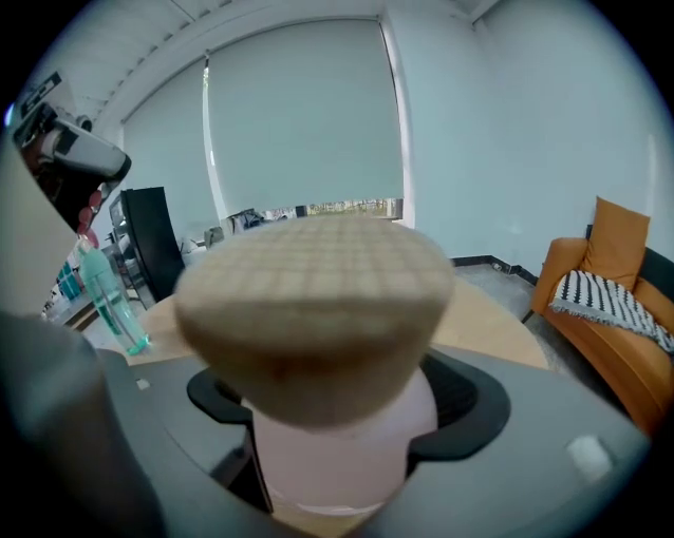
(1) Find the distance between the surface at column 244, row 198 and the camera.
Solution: Approximately 129.4 cm
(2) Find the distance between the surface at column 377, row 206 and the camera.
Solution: Approximately 147.3 cm
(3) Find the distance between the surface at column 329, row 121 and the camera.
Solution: Approximately 98.6 cm
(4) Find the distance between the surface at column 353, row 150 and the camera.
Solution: Approximately 108.3 cm
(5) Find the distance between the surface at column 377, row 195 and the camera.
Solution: Approximately 123.1 cm
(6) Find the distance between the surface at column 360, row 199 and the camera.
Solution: Approximately 126.0 cm
